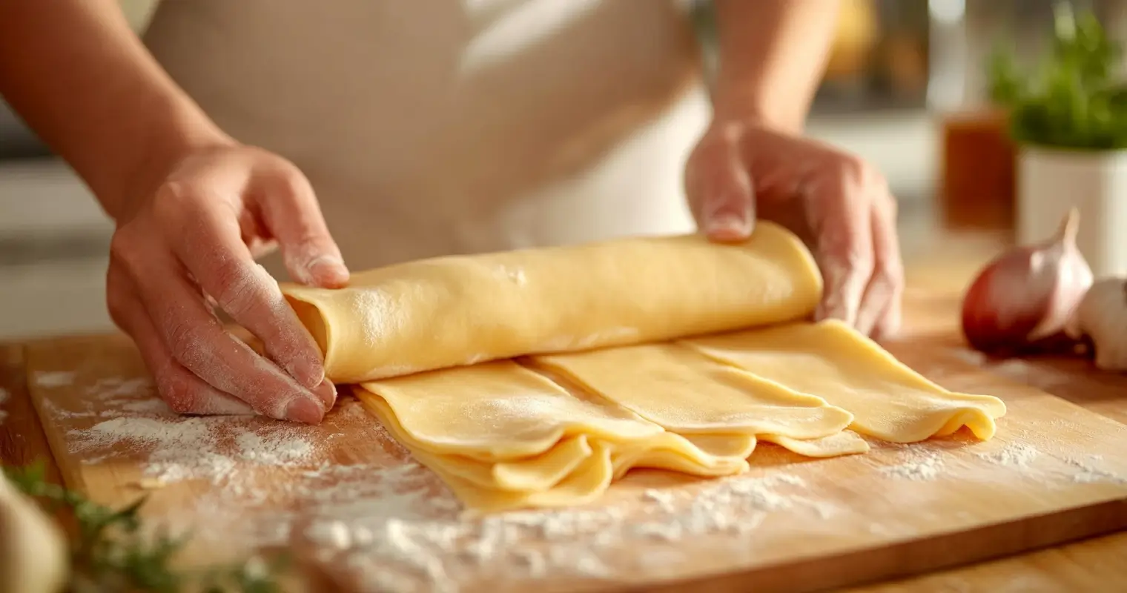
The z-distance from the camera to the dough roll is 0.87 m.
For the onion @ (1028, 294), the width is 0.06 m.
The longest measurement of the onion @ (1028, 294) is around 0.09 m.
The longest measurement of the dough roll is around 0.26 m.
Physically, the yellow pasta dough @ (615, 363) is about 0.34 m in length.
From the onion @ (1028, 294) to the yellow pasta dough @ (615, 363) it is 0.23 m.
